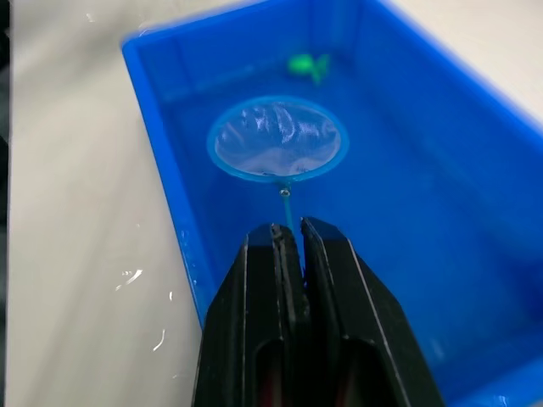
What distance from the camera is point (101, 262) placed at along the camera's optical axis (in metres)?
0.252

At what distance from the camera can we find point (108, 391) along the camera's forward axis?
20.3 cm

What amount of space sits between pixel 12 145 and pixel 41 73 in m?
0.125

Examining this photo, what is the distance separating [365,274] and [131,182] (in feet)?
0.869

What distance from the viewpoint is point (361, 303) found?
0.061 metres

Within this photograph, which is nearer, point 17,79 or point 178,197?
point 178,197

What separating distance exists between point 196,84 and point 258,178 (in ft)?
0.472

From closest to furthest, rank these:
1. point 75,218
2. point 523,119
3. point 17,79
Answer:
point 523,119 < point 75,218 < point 17,79

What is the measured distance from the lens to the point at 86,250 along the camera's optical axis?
0.258 metres

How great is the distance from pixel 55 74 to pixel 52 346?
12.93 inches

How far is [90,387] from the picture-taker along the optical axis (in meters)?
0.205

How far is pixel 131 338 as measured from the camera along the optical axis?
220 mm

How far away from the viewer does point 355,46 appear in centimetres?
29.8

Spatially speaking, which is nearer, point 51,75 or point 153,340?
point 153,340

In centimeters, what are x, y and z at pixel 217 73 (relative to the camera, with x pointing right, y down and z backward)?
(-4.7, -11.0, -28.7)

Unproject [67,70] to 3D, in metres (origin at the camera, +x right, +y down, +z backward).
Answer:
(-0.248, -0.157, -0.399)

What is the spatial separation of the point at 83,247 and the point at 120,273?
0.138ft

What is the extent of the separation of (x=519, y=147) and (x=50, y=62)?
0.496 m

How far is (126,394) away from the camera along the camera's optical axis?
20.2 centimetres

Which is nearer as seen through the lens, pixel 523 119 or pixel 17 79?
pixel 523 119

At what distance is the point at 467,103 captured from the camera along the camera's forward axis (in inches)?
8.19

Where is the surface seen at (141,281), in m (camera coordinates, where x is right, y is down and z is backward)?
(-0.095, 0.059, -0.241)

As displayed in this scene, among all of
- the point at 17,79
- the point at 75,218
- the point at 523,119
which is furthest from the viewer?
the point at 17,79
